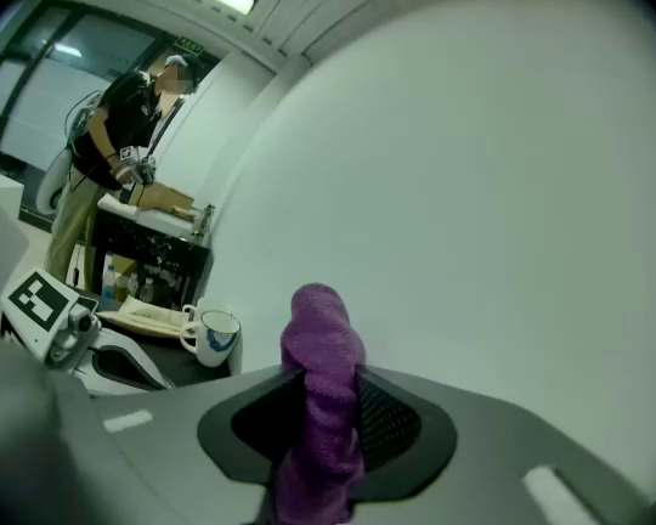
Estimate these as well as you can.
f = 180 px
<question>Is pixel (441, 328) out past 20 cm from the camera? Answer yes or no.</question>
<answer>No.</answer>
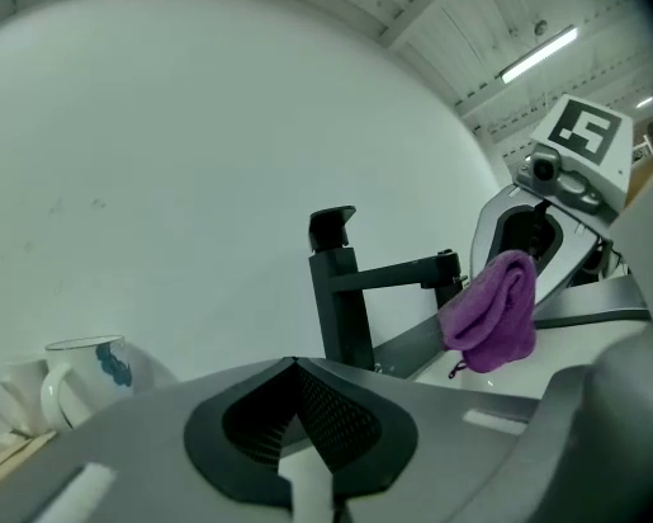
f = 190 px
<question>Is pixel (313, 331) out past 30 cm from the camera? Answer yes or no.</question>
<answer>No.</answer>
